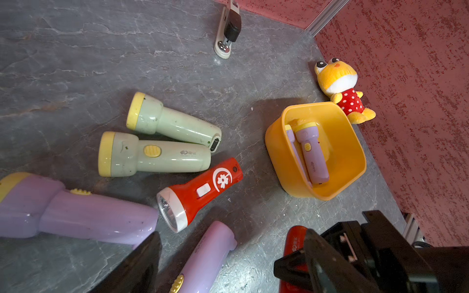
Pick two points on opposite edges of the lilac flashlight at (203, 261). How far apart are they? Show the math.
Actual size ≈ 3.6 cm
Edge pixels: (191, 254), (219, 272)
Size in pixels = √((219 - 191)² + (272 - 254)²) = 33 px
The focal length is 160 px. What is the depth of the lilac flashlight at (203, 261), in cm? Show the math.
Distance = focal length × actual size / size in pixels = 160 × 3.6 / 33 = 17.5 cm
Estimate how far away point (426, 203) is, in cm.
52.2
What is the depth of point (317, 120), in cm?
42.9
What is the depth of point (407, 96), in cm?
51.1
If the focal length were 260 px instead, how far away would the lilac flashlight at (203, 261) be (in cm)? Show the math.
Distance = focal length × actual size / size in pixels = 260 × 3.6 / 33 = 28.4 cm
